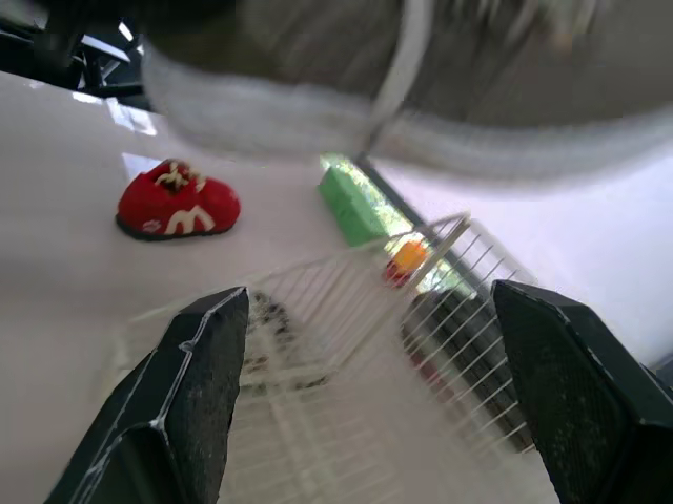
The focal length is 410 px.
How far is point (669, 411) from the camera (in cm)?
5.7
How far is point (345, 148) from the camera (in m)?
0.20
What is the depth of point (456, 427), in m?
0.45
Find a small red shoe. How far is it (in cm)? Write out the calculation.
Pixel: (171, 202)
Endpoints: (120, 200), (238, 200)
Span in the image = 238 - 120 = 118 px
Physical span ≈ 12.6 cm
Distance from the camera = focal length × physical span / span in the image = 410 × 12.6 / 118 = 43.8 cm
